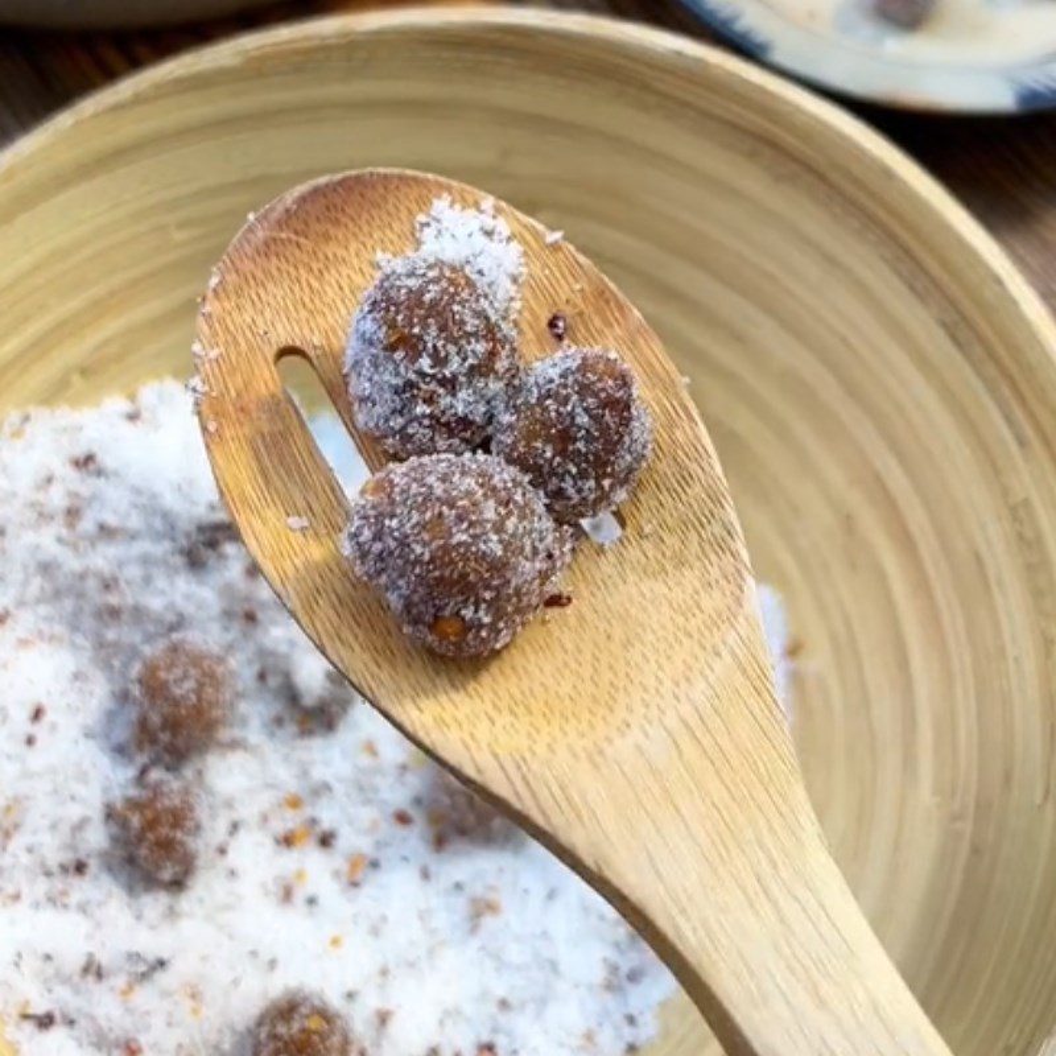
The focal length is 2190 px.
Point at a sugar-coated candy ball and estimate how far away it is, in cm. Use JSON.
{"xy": [457, 549], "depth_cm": 23.3}
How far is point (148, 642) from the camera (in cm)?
29.0
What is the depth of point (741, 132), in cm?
30.4
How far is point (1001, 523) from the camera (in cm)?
28.6
